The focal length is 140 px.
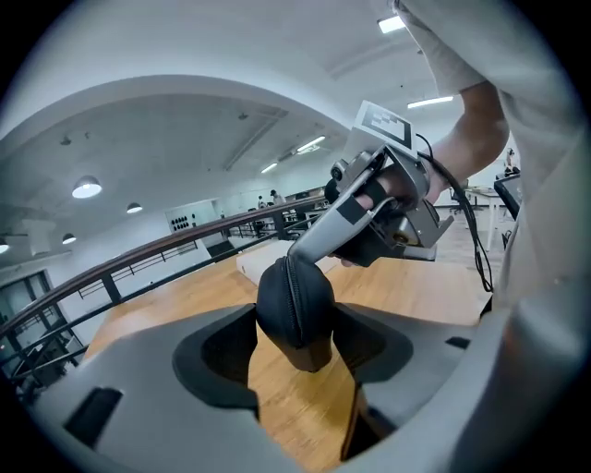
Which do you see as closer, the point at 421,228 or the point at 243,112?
the point at 421,228

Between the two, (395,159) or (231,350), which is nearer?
(231,350)

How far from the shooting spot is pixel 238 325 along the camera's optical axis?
0.081 m

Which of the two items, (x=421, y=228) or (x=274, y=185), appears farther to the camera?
(x=274, y=185)

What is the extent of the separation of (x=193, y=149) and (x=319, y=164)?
12.011ft

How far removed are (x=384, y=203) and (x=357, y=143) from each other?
0.208 feet

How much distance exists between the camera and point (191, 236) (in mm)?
706

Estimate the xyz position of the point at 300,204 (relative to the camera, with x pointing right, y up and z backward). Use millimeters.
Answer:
(62, 300, -1324)

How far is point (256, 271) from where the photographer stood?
404mm

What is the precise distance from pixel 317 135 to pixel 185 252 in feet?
17.848

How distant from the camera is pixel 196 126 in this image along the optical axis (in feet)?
6.874

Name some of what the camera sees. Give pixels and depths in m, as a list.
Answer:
- case [295,309]: 0.089 m

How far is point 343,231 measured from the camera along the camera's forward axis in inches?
4.16

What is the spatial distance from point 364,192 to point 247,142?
436.4 cm

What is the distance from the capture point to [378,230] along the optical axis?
14.5cm

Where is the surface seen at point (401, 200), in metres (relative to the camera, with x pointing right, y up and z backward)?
(0.107, 0.035, -0.118)

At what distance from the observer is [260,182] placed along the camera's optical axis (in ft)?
17.393

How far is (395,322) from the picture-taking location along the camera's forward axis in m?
0.061
